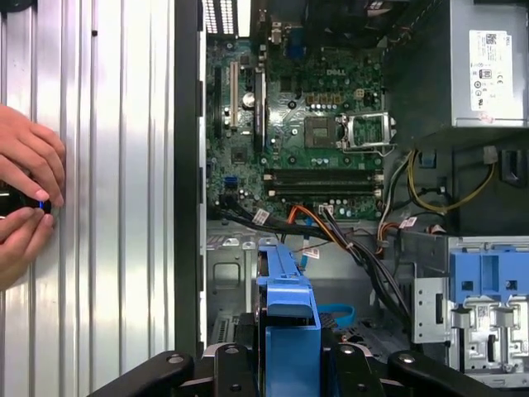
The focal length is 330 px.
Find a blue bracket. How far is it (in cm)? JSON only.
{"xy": [493, 273], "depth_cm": 30.3}
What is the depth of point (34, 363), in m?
0.439
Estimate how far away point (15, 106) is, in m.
0.444
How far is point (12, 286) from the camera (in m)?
0.439
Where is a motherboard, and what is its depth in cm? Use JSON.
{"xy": [298, 128], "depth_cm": 44.5}
